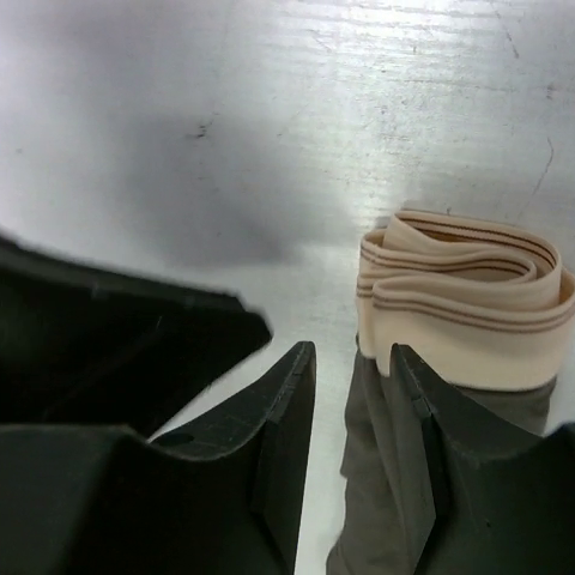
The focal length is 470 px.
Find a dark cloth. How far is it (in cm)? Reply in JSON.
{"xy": [370, 548], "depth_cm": 24.8}
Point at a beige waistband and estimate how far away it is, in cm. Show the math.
Location: (479, 294)
Edges: (357, 285), (574, 319)
Apparent size = sqrt((574 - 357)^2 + (319 - 285)^2) = 220 px
Physical size: about 7.7 cm
Distance = focal length * physical size / apparent size = 470 * 7.7 / 220 = 16.4 cm
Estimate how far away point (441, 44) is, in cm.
16.0
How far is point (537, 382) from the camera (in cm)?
16.4
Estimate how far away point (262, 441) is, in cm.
7.4
